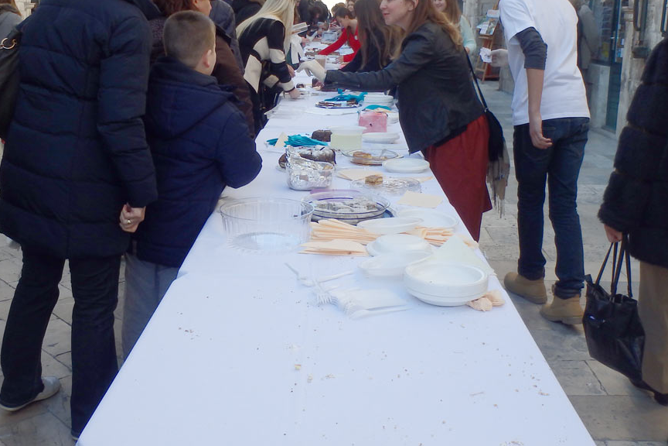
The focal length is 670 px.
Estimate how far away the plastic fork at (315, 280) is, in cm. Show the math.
Edges: (286, 266), (353, 272)
Physical size ≈ 16.5 cm
Size in the image = √((353 - 286)² + (272 - 266)²) = 67 px
Depth = focal length × physical size / size in the image = 670 × 16.5 / 67 = 165.0 cm
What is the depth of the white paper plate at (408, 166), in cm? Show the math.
Edges: (382, 165), (428, 165)
Physical size ≈ 19.6 cm
Size in the image = 428 - 382 = 46 px
Depth = focal length × physical size / size in the image = 670 × 19.6 / 46 = 285.5 cm
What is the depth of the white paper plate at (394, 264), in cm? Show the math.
Edges: (359, 267), (429, 255)
Physical size ≈ 17.4 cm
Size in the image = √((429 - 359)² + (267 - 255)²) = 71 px
Depth = focal length × physical size / size in the image = 670 × 17.4 / 71 = 164.2 cm
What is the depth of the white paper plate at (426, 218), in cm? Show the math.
Edges: (395, 215), (457, 222)
Physical size ≈ 19.6 cm
Size in the image = √((457 - 395)² + (222 - 215)²) = 62 px
Depth = focal length × physical size / size in the image = 670 × 19.6 / 62 = 211.8 cm
